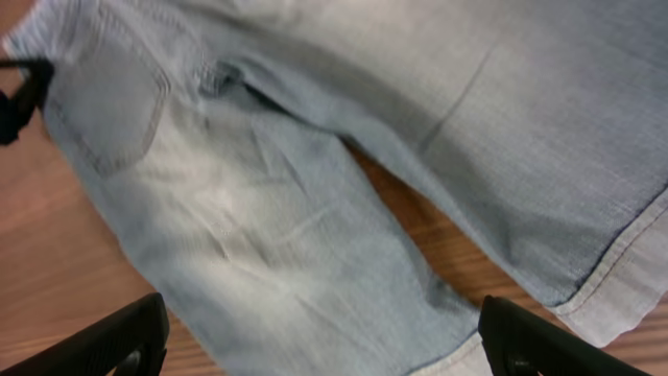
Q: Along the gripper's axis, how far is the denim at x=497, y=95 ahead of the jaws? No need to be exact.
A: Ignoring sideways offset, the denim at x=497, y=95 is ahead of the fingertips along the gripper's axis by 0.15 m.
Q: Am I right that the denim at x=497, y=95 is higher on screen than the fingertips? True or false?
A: True.
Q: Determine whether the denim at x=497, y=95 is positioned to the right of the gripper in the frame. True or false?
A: true
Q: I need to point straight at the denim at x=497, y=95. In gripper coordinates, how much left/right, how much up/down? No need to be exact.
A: To line the gripper up with the denim at x=497, y=95 in its own frame, it should move 0.10 m to the right and 0.04 m up.
